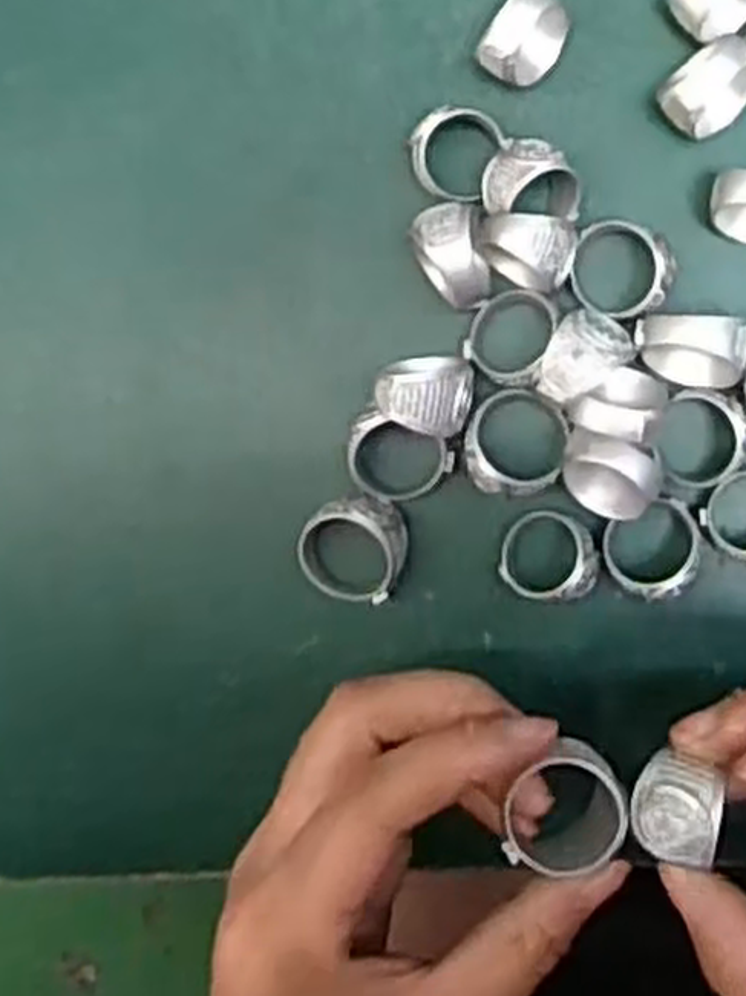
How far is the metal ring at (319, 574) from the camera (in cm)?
30.2
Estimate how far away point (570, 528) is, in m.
0.294
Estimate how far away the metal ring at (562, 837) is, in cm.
25.3
